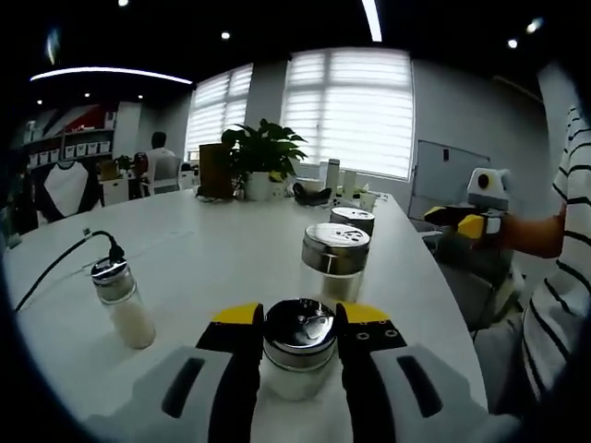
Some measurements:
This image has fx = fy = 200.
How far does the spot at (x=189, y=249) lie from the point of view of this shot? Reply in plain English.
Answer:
33.5 centimeters, roughly.
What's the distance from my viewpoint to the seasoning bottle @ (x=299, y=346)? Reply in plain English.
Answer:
It's about 8.1 centimeters away.
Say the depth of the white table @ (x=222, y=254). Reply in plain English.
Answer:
It's roughly 34.0 centimeters from the lens.
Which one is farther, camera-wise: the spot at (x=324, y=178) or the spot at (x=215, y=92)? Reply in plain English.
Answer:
The spot at (x=215, y=92), it's more distant.
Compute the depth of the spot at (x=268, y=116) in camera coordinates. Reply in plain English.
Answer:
I'd estimate 243.5 centimeters.
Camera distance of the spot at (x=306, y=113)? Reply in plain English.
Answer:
Looks like 226.0 centimeters.
